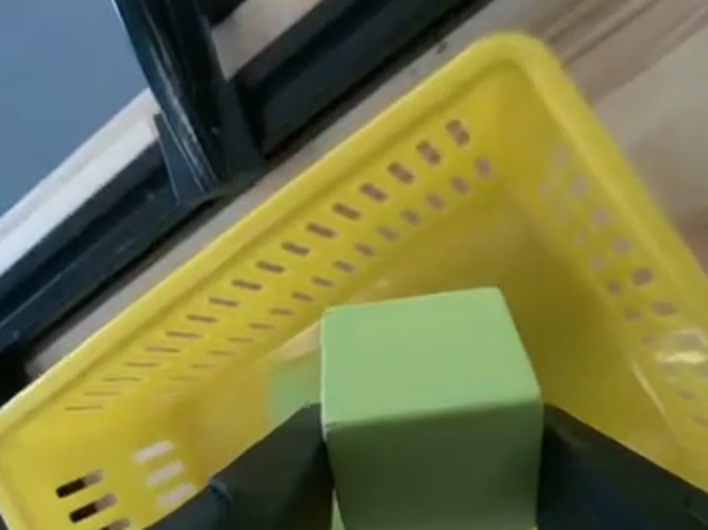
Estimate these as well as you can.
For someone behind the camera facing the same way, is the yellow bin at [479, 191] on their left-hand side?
No
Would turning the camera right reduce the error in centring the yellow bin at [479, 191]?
Yes
